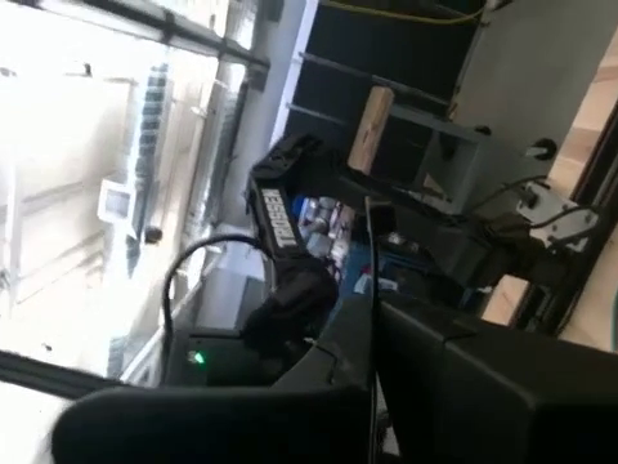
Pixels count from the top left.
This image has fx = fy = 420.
Say the depth of point (16, 191).
a) 2.85 m
b) 0.84 m
c) 1.26 m
d) 1.89 m
Answer:
a
How far back from the lens is point (209, 282)?
a) 7.80 m
b) 5.09 m
Answer:
b
Estimate depth: point (37, 233).
a) 3.27 m
b) 6.37 m
Answer:
a
In this image, which is closer: point (457, 190) or point (34, 203)?
a) point (34, 203)
b) point (457, 190)
Answer:
b
Point (291, 18) is how far from the camera?
a) 2.04 m
b) 4.28 m
Answer:
b
Guess how far point (139, 161) is from the lens.
a) 1.69 m
b) 2.53 m
c) 3.79 m
Answer:
c
